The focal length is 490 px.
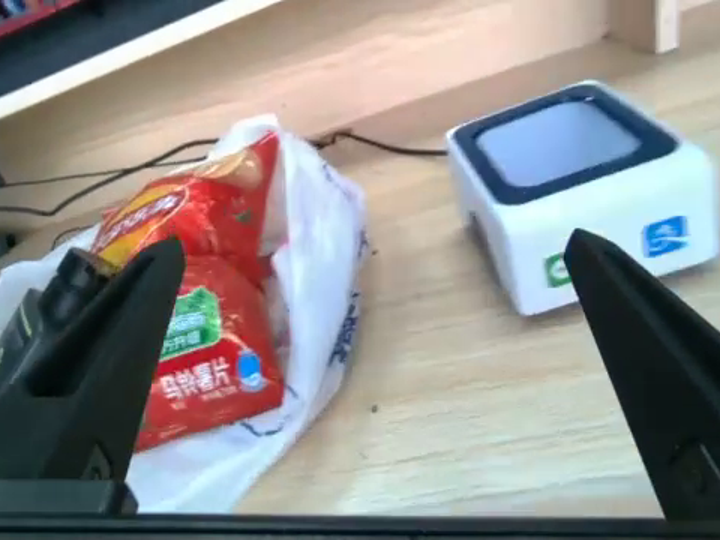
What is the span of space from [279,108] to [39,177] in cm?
32.2

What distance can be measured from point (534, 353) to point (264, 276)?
16.7 centimetres

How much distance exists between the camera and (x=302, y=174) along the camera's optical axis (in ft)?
1.003

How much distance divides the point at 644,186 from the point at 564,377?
3.71 inches

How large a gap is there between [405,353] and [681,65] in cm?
36.6

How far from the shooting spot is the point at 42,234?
0.598 m

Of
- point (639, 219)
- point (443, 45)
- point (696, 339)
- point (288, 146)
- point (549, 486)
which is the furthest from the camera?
point (443, 45)

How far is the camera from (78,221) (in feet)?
1.965

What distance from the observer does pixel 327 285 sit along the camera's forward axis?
26.0cm

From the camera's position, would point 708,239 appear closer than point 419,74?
Yes

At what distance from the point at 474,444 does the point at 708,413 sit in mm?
140

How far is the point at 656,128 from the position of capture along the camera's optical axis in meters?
0.242

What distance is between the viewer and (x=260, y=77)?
0.553m

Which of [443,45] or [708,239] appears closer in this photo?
[708,239]

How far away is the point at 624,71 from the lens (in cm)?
44.5

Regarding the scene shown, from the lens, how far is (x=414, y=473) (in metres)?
0.202

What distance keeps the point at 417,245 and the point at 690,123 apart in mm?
211

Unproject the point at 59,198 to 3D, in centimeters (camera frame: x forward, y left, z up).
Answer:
(61.2, 38.5, 9.1)

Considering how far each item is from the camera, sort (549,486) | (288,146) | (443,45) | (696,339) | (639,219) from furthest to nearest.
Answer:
1. (443,45)
2. (288,146)
3. (639,219)
4. (549,486)
5. (696,339)

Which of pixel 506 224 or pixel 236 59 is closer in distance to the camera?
pixel 506 224

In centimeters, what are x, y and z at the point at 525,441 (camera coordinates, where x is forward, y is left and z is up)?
(19.9, -6.7, -6.9)

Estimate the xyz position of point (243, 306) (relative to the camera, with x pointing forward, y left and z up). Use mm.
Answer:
(268, 64, -20)

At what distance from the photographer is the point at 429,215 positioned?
0.347 meters
